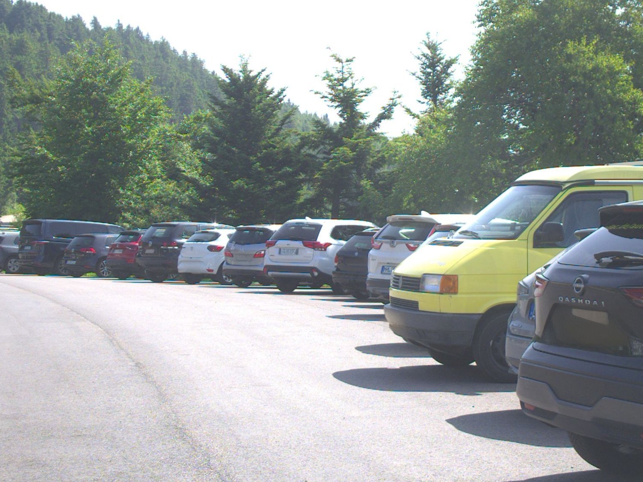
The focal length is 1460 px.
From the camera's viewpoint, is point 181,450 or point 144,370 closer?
point 181,450

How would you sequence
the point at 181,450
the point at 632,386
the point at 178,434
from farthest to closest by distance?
the point at 178,434
the point at 181,450
the point at 632,386

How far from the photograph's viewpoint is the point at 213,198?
172 feet

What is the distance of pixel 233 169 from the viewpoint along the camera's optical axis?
170 feet

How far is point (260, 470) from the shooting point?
27.9 feet

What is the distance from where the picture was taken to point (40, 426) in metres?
10.3

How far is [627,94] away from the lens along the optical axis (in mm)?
33557

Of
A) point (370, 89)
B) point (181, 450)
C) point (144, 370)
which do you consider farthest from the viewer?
point (370, 89)

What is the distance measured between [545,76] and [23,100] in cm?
3929

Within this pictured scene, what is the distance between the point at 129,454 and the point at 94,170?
5062 cm

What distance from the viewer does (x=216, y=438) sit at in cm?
965

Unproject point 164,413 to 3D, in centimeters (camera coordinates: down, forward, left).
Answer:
(127, 1075, 116)

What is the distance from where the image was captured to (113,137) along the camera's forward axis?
60.1 metres

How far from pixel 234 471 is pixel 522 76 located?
91.8 feet

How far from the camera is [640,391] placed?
6.97m

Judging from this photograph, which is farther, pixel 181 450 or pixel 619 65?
pixel 619 65

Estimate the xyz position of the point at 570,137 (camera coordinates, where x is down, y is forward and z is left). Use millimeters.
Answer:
(-2399, 34088, -5793)

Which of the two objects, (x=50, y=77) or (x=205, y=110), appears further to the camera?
(x=50, y=77)

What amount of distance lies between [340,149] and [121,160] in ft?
35.8

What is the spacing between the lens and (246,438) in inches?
378

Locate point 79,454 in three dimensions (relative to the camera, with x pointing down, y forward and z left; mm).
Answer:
(1327, 9110, 1513)

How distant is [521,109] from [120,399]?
80.7ft

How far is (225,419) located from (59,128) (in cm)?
6038
